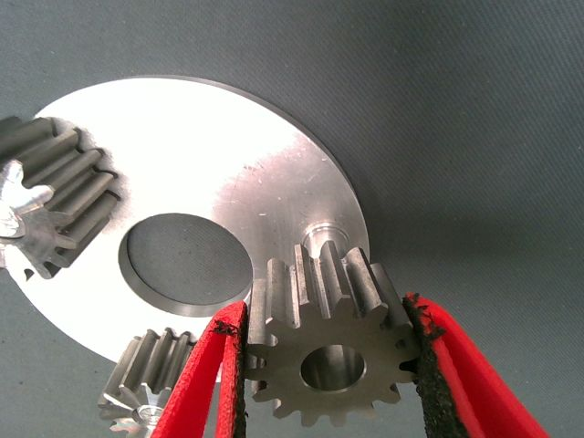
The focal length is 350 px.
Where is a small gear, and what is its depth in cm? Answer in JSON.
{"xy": [327, 294], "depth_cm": 8.0}
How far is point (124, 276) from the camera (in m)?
0.136
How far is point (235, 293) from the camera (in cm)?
14.8
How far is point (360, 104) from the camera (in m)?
0.109
